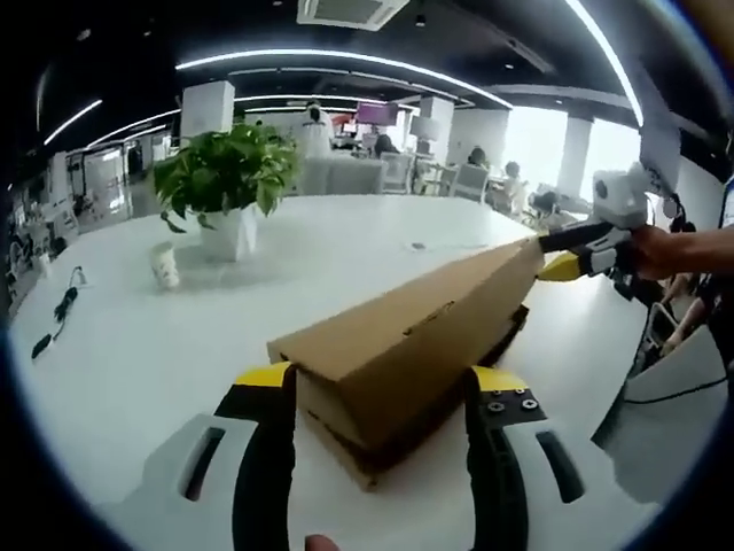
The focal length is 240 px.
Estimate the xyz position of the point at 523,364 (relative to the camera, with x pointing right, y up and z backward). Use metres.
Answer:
(0.227, -0.152, -0.307)

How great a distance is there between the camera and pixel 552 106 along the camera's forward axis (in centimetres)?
342.8

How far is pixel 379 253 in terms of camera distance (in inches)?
23.43

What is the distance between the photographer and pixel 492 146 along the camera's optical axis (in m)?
5.08

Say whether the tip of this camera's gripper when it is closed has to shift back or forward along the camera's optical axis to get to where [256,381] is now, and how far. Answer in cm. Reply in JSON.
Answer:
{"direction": "back", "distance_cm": 4.2}

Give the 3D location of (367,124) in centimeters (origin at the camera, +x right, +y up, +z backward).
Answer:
(-14.1, 202.1, -306.0)

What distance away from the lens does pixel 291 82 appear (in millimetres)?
4502

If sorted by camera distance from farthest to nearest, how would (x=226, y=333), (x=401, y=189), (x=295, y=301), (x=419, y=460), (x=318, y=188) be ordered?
1. (x=401, y=189)
2. (x=318, y=188)
3. (x=295, y=301)
4. (x=226, y=333)
5. (x=419, y=460)

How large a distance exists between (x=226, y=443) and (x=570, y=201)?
548.5cm

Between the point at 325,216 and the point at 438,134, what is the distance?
3742 mm

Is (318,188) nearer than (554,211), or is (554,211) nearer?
(318,188)

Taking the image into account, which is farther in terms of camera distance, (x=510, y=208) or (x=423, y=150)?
(x=423, y=150)

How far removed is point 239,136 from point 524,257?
1.596ft

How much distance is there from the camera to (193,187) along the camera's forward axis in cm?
33.0

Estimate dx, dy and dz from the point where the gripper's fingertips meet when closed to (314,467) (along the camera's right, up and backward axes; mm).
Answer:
(-59, -146, -47)

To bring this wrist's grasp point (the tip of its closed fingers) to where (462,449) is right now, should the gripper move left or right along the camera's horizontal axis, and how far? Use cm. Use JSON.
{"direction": "right", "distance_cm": 9.5}

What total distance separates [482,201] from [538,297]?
117.86 inches

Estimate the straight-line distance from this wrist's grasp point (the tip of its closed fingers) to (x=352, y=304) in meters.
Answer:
0.29

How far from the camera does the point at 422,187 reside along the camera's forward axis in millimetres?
4338

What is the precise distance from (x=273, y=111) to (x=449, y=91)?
4677 millimetres

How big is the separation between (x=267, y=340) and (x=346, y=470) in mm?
212

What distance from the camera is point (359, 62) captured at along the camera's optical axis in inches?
148.64

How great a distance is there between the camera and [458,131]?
5818 mm

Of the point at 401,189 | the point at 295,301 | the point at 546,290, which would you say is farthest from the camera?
the point at 401,189

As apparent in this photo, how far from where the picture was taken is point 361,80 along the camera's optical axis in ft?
15.77

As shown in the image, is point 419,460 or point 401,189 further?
point 401,189

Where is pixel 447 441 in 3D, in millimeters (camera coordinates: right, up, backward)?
(77, -192, -208)
